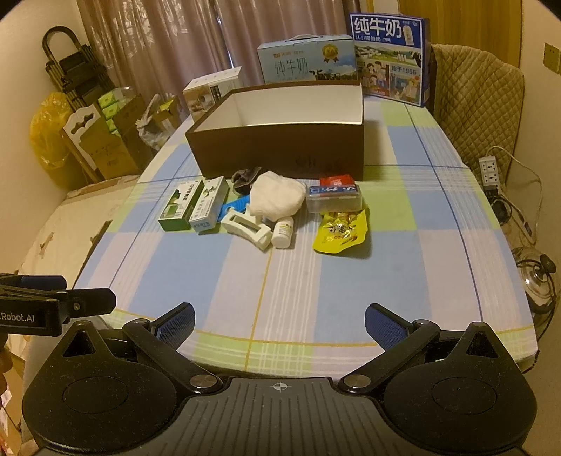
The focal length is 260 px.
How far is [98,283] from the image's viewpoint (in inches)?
16.42

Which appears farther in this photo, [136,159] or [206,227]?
[136,159]

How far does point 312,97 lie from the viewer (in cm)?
57.7

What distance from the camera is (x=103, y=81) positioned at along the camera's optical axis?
145.2 centimetres

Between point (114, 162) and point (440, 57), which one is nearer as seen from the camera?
point (440, 57)

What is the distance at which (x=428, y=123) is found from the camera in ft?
1.827

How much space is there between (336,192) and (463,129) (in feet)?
2.378

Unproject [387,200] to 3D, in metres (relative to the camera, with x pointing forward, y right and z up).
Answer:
(0.416, 0.183, 0.072)

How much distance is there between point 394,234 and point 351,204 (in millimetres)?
80

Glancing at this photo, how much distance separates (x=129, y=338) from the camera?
7.4 cm

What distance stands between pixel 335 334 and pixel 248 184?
0.304 m

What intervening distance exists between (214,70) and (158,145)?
0.734m

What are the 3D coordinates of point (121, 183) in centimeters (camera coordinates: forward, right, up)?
(123.6, -87.5, 32.6)

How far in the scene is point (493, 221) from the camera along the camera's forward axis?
0.338 m

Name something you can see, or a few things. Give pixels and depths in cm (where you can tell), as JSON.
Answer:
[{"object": "power strip", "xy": [489, 170], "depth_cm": 71.5}, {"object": "padded chair", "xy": [477, 105], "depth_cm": 61.9}, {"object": "yellow pouch", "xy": [342, 230], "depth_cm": 37.2}, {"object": "white cloth", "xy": [277, 196], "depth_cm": 38.8}, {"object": "empty brown box", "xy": [281, 154], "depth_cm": 46.0}, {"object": "clear case", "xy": [333, 198]}]

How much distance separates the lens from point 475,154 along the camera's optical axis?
2.447ft

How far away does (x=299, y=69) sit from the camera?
2.083 feet

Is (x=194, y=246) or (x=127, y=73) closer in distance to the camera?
(x=194, y=246)
